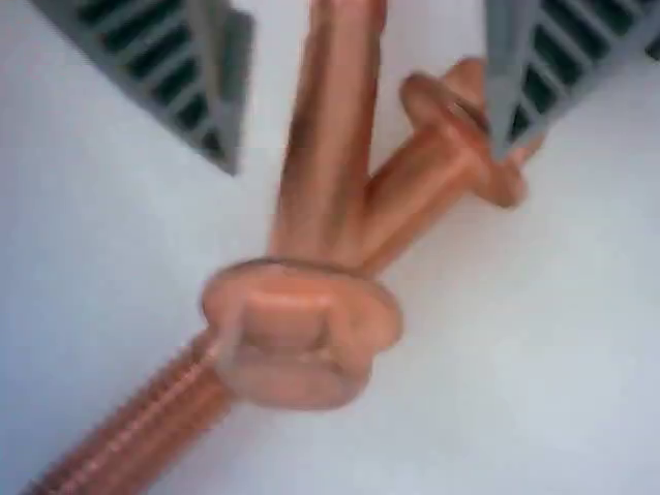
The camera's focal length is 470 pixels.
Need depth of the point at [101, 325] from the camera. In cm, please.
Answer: approximately 13.4 cm
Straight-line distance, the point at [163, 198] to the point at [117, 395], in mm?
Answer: approximately 66 mm
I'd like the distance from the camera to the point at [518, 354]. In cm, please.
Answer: approximately 13.7 cm
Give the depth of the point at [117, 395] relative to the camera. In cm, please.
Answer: approximately 14.3 cm
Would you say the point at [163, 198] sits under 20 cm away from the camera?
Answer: yep
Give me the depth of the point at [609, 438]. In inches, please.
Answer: approximately 5.8 in
